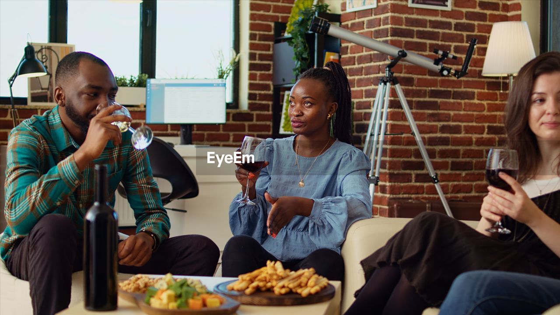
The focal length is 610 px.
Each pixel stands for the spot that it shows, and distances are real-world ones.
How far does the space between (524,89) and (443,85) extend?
8.10ft

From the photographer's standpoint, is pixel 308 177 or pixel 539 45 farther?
pixel 539 45

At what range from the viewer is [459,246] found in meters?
1.51

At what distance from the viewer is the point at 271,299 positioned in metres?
1.24

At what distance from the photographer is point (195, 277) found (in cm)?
150

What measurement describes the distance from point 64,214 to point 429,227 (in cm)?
104

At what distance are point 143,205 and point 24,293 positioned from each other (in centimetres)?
46

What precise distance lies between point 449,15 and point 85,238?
11.2 feet

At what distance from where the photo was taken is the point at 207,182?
3.74 meters

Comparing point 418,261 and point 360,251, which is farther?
point 360,251

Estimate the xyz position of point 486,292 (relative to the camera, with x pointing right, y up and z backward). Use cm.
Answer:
(42, -28, -125)

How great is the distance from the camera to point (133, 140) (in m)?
1.53

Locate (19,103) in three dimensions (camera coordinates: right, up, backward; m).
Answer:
(-1.89, 0.39, -4.42)

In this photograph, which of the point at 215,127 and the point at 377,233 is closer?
the point at 377,233

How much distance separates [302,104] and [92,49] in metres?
3.10

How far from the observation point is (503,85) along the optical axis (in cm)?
424

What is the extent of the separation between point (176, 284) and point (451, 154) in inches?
128

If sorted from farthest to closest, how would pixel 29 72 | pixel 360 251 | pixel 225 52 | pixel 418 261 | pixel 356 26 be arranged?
pixel 225 52, pixel 356 26, pixel 29 72, pixel 360 251, pixel 418 261

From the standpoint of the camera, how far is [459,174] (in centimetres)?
415

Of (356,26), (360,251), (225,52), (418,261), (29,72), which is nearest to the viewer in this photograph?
(418,261)

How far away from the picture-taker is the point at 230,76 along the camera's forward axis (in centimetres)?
502

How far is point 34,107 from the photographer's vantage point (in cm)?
436

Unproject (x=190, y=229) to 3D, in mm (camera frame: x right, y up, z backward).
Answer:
(-541, -435, -3689)
